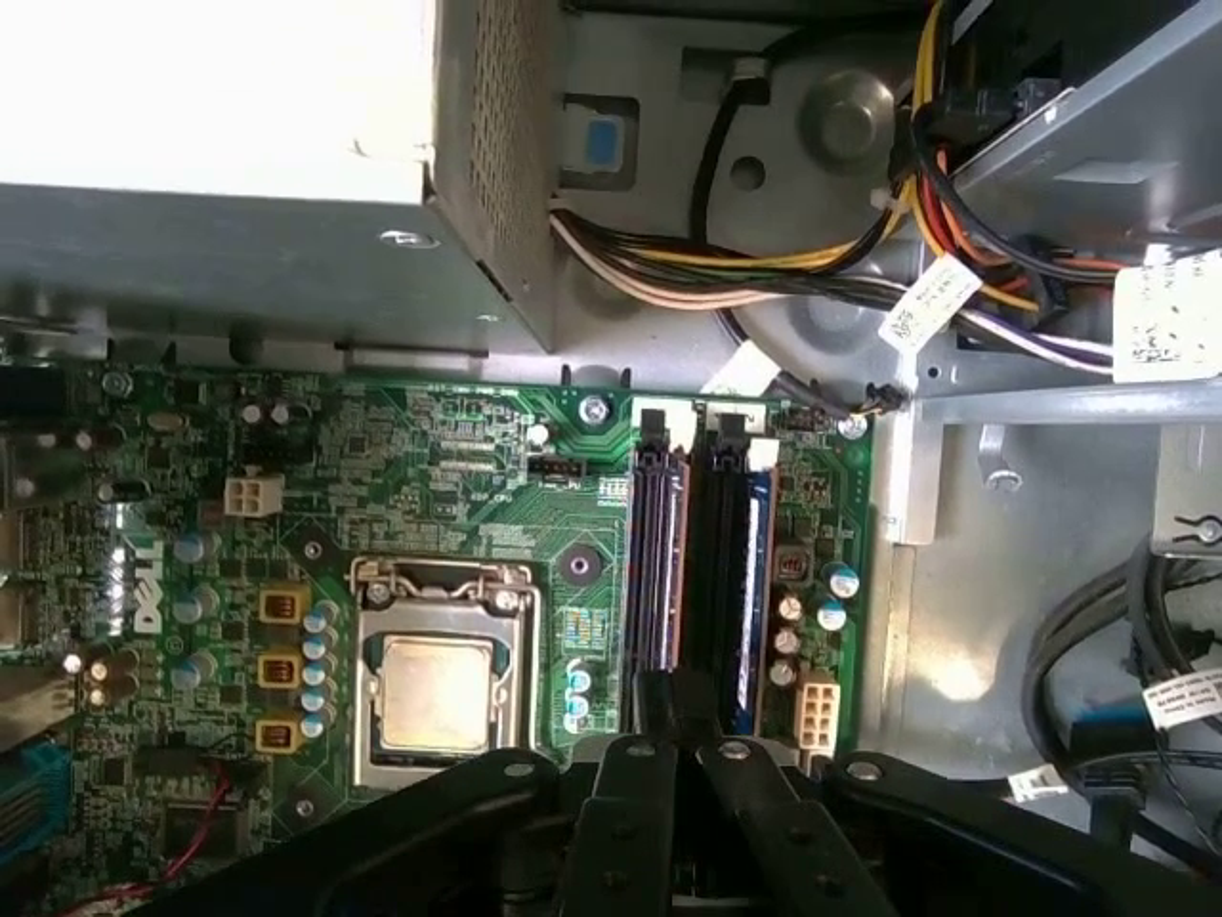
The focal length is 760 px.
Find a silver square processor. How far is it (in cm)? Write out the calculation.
Location: (434, 679)
Opposite edges: (431, 751), (437, 636)
Size in pixels = sqrt((437 - 431)^2 + (751 - 636)^2) = 115 px
True size ≈ 3.3 cm
Depth = focal length * true size / size in pixels = 760 * 3.3 / 115 = 21.8 cm
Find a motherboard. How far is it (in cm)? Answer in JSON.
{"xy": [294, 591], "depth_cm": 20.5}
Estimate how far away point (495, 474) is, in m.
0.211
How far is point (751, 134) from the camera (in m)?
0.216
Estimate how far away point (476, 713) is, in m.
0.210
